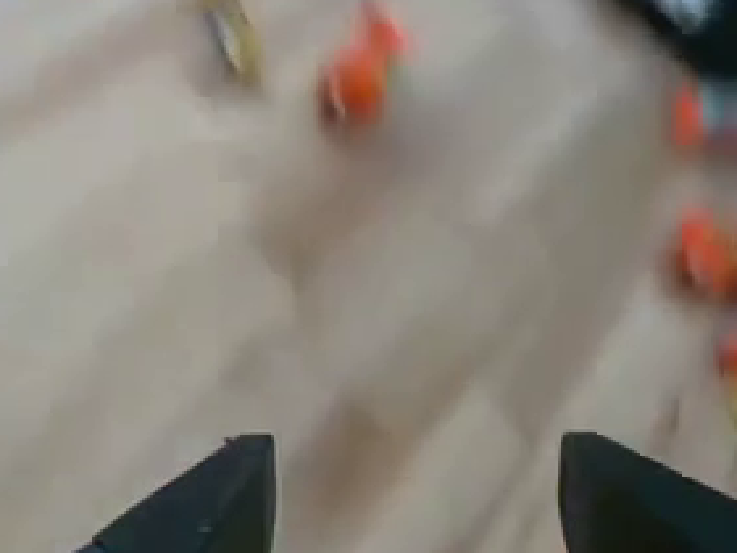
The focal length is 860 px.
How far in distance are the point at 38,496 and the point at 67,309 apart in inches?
2.94

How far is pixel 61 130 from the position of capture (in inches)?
14.51

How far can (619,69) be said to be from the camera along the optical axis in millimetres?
584

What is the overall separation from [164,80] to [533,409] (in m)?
0.235

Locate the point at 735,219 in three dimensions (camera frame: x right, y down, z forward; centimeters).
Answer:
(23.7, -3.6, 55.8)

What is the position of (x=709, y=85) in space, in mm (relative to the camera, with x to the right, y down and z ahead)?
(242, -135, 619)

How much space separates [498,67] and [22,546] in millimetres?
381

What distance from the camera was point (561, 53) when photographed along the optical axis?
0.563 meters

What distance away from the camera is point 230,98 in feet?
1.375

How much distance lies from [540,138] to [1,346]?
0.328m

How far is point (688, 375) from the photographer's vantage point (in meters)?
0.467

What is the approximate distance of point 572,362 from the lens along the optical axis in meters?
0.434

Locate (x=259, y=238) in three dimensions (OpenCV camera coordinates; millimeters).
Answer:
(-50, -17, 387)

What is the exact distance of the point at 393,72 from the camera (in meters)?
0.473

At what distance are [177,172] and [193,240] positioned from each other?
35 millimetres

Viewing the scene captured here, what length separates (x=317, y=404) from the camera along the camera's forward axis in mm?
358

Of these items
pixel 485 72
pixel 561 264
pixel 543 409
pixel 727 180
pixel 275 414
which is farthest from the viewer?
pixel 727 180

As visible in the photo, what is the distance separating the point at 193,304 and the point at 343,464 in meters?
0.092

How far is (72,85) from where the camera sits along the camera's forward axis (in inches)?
15.05

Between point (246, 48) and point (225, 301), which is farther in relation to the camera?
point (246, 48)

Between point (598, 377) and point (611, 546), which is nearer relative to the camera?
point (611, 546)

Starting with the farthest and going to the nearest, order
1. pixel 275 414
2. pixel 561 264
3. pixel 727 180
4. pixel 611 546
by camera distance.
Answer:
1. pixel 727 180
2. pixel 561 264
3. pixel 275 414
4. pixel 611 546

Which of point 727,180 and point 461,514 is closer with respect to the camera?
point 461,514
